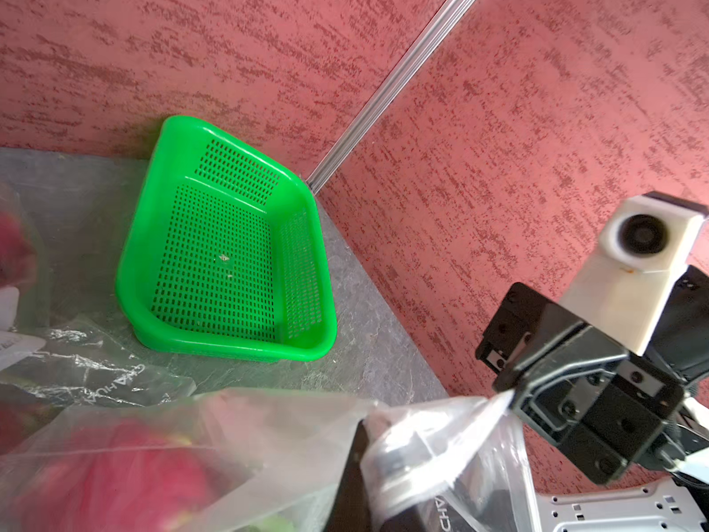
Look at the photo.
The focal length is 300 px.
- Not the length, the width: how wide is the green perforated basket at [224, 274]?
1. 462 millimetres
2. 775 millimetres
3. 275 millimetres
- 3
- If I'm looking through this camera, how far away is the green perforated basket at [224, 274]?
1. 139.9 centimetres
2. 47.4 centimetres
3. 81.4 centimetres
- 2
